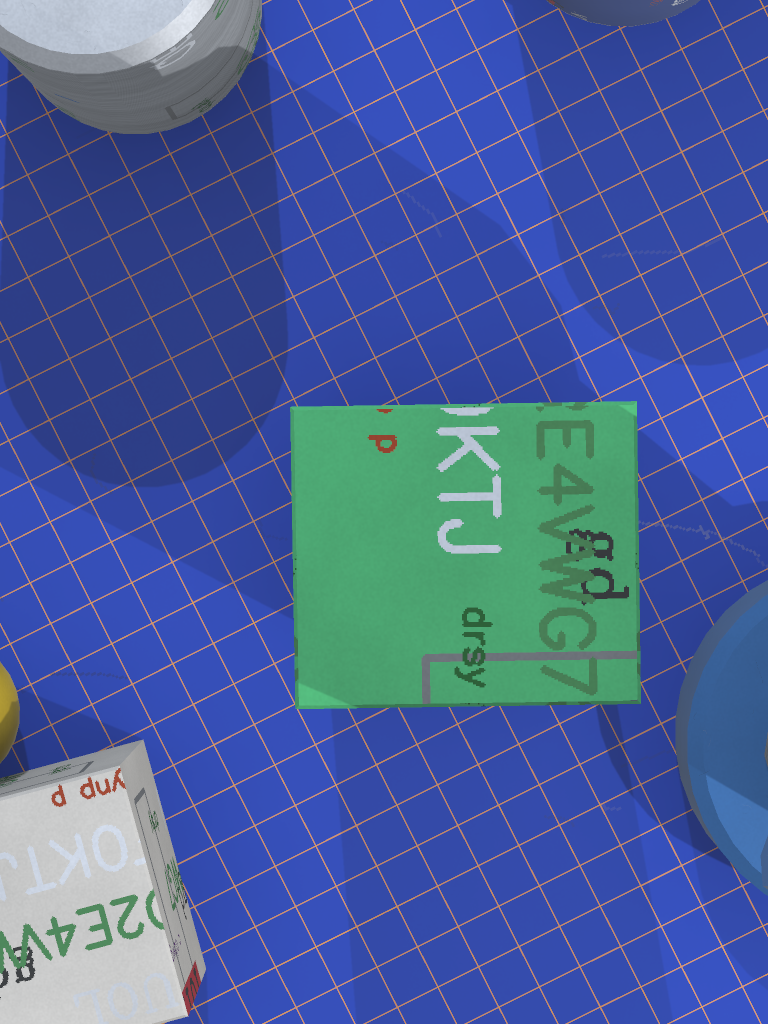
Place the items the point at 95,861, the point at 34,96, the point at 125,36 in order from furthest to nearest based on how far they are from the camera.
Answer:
the point at 34,96
the point at 95,861
the point at 125,36

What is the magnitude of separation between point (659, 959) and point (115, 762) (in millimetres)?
174

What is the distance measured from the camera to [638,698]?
0.465 meters

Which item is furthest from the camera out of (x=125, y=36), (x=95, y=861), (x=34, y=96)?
(x=34, y=96)

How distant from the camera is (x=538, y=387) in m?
0.656

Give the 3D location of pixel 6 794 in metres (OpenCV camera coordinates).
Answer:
(-0.102, 0.077, 0.606)

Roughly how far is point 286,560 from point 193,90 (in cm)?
14.0

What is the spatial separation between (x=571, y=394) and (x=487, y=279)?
0.042 m

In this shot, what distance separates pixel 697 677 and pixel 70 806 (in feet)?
0.585

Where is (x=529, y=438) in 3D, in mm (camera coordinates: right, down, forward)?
(30, -15, 463)

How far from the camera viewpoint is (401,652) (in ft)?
1.524

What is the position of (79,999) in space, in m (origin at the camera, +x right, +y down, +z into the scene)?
(-0.082, 0.131, 0.603)

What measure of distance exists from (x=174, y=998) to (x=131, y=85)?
0.242 metres

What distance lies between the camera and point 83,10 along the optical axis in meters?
0.545

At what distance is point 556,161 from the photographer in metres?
0.655

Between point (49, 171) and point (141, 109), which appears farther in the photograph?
point (49, 171)

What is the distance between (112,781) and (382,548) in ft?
0.553

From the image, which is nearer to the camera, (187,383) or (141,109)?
(141,109)

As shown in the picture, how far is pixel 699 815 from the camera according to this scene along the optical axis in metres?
0.634

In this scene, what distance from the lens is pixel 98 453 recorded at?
25.89 inches

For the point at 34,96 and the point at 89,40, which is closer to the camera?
the point at 89,40

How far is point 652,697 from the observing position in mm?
658

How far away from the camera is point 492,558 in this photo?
46.4 centimetres
